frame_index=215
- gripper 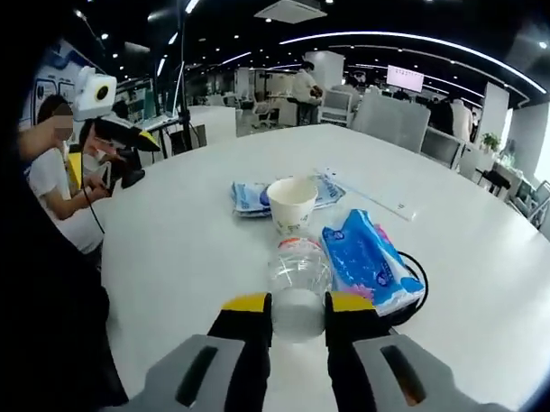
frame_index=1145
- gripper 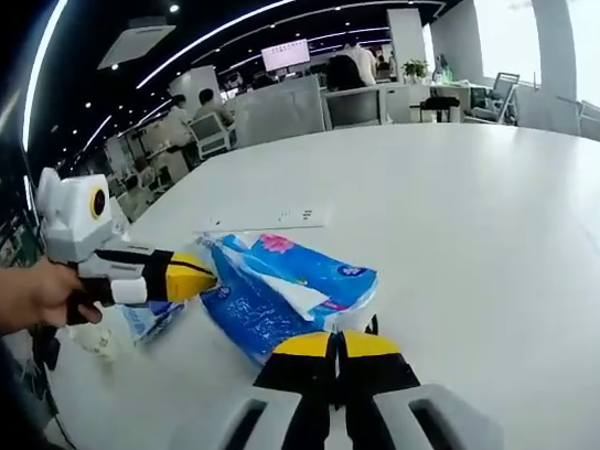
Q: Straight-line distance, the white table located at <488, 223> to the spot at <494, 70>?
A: ~390.0 cm
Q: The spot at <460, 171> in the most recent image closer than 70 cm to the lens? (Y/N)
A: Y
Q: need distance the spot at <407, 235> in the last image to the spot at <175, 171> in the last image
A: ~482.9 cm
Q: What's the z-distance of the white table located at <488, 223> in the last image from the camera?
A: ~26.9 cm
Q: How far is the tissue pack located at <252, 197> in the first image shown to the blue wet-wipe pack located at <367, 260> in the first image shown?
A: ~26.3 cm
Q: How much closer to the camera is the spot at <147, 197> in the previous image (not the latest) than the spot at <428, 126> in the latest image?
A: 29.5 cm
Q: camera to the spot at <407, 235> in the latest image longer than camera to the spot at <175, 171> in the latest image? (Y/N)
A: N
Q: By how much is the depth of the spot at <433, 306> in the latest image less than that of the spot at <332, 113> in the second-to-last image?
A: 236.0 cm
